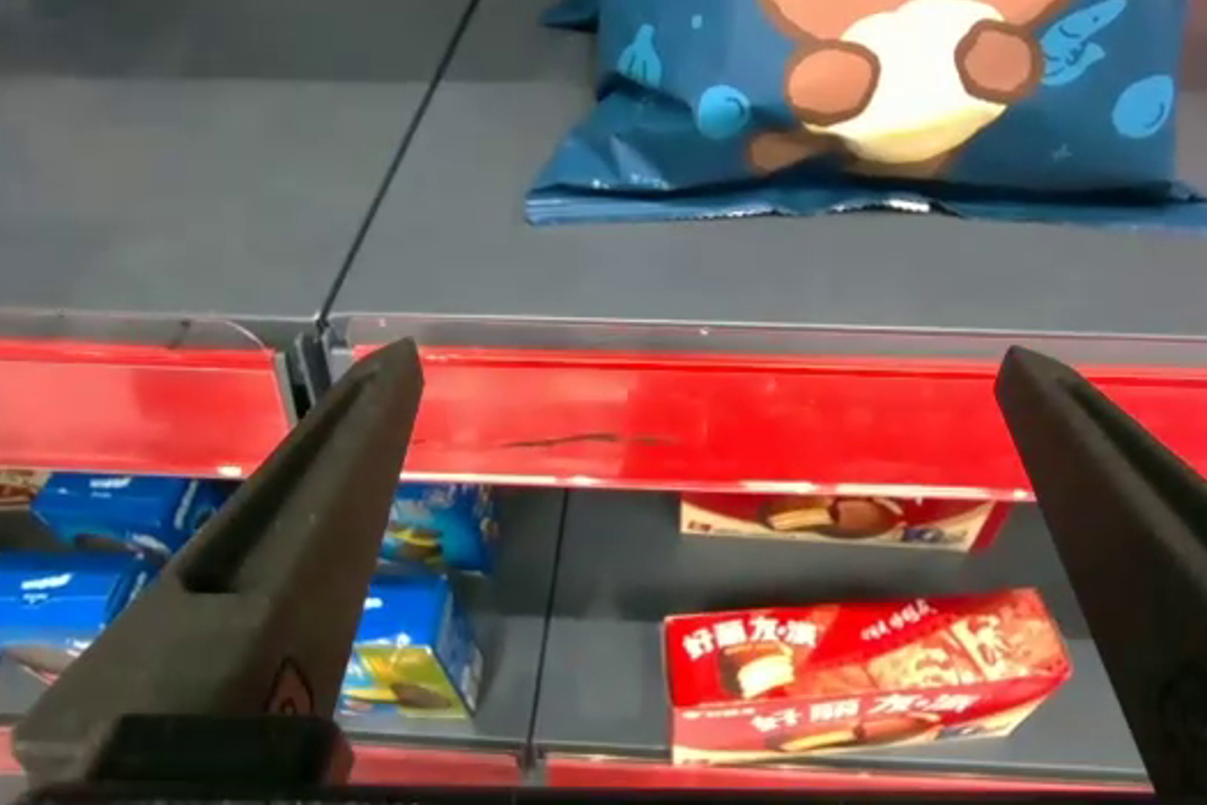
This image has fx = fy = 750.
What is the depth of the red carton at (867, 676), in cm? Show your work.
Physical span ≈ 24.7 cm
Edges: (669, 692), (1068, 660)
Span in the image = √((1068 - 669)² + (692 - 660)²) = 400 px
Depth = focal length · physical span / span in the image = 750 · 24.7 / 400 = 46.3 cm
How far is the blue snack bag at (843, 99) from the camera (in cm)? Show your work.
Physical span ≈ 16.4 cm
Edges: (599, 97), (1174, 103)
Span in the image = √((1174 - 599)² + (103 - 97)²) = 575 px
Depth = focal length · physical span / span in the image = 750 · 16.4 / 575 = 21.4 cm
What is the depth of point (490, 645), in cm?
57.4
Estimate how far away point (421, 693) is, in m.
0.50
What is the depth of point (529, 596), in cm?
59.7
